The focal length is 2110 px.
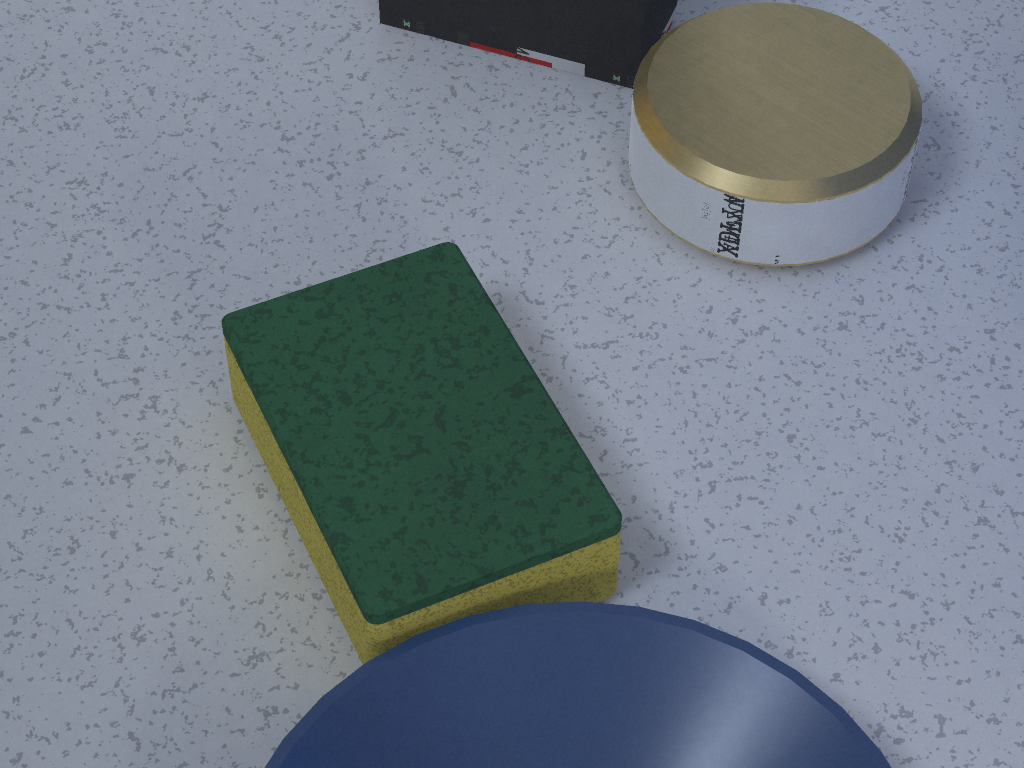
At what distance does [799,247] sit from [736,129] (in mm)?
39

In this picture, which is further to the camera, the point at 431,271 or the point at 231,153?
the point at 231,153

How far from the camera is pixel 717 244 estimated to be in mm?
614

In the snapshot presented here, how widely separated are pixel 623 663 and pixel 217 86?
25.5cm

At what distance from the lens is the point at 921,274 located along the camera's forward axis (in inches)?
24.35

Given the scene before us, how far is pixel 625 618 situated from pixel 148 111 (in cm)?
24.9

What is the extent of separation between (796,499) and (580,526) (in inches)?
3.02

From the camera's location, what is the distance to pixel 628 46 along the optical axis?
656 mm

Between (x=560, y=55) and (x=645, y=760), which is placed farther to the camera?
(x=560, y=55)

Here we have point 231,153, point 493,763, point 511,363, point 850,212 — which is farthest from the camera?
point 231,153

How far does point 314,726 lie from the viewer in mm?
494

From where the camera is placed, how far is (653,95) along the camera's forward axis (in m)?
0.616

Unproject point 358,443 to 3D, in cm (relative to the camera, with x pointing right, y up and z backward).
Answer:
(-3.9, -1.5, -53.4)

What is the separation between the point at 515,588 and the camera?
1.705 feet

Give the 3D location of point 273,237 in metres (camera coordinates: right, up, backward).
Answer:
(-0.071, 0.044, -0.627)

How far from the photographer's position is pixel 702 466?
0.573 metres

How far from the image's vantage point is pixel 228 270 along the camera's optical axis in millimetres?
618
